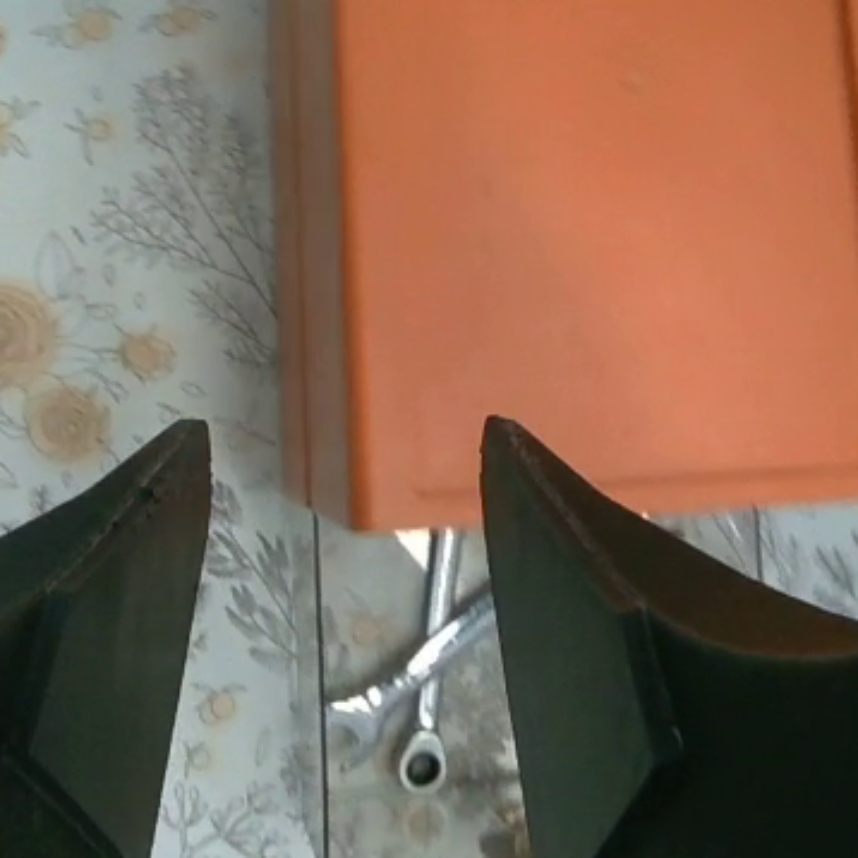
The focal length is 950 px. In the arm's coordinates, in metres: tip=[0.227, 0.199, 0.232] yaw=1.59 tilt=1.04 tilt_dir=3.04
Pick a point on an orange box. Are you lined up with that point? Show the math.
Orange box: pixel (595, 195)
Going straight down, the gripper lands at: (241, 457)
Gap right in the picture ≈ 0.079 m
Gap up in the picture ≈ 0.065 m
Picture right, in the arm's axes = (cos(yaw), sin(yaw)) = (cos(1.59), sin(1.59)) = (-0.019, 1.000)
Picture up, in the arm's axes = (-sin(yaw), cos(yaw)) = (-1.000, -0.019)
Move = gap right × picture right + gap up × picture up = 0.079 × (-0.019, 1.000) + 0.065 × (-1.000, -0.019) = (-0.067, 0.078) m
Target = tip + move = (0.227, 0.199) + (-0.067, 0.078) = (0.160, 0.277) m
Length of the move = √((-0.067)² + 0.078²) = 0.103 m
Lined up (within 0.02 m)? 0.103 ≥ 0.02, so no
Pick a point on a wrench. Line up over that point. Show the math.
Wrench: pixel (425, 763)
Going straight down, the gripper lands at: (241, 457)
Gap right in the picture ≈ 0.073 m
Gap up in the picture ≈ -0.117 m
Picture right, in the arm's axes = (cos(yaw), sin(yaw)) = (cos(1.59), sin(1.59)) = (-0.019, 1.000)
Picture up, in the arm's axes = (-sin(yaw), cos(yaw)) = (-1.000, -0.019)
Move = gap right × picture right + gap up × picture up = 0.073 × (-0.019, 1.000) + (-0.117) × (-1.000, -0.019) = (0.116, 0.075) m
Target = tip + move = (0.227, 0.199) + (0.116, 0.075) = (0.343, 0.274) m
Length of the move = √(0.116² + 0.075²) = 0.138 m
Lined up to begin with (within 0.02 m)? 0.138 ≥ 0.02, so no
